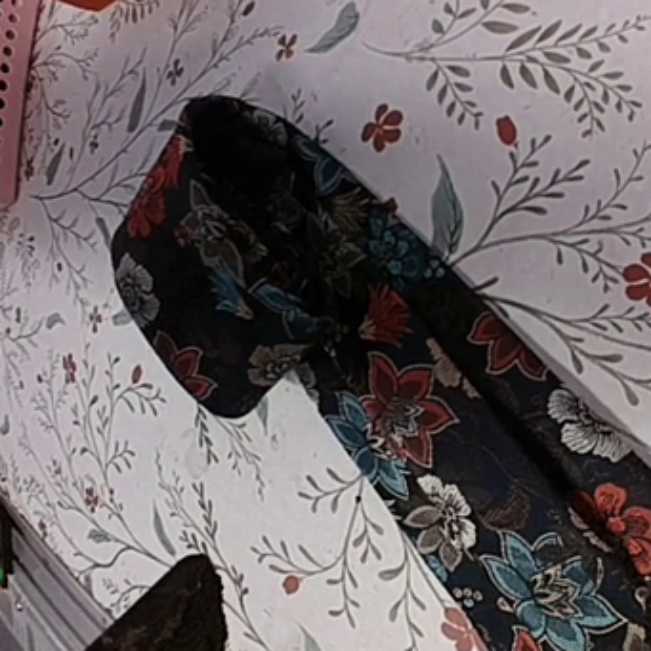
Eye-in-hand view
Operator: the move, not forward, that aims the claw at the fabric at (262,266) in m?
Robot: 0.047 metres to the left and 0.006 metres up
Operator: How far should I advance the hand so its fingertips are level with the fabric at (262,266) in m?
Robot: approximately 0.102 metres
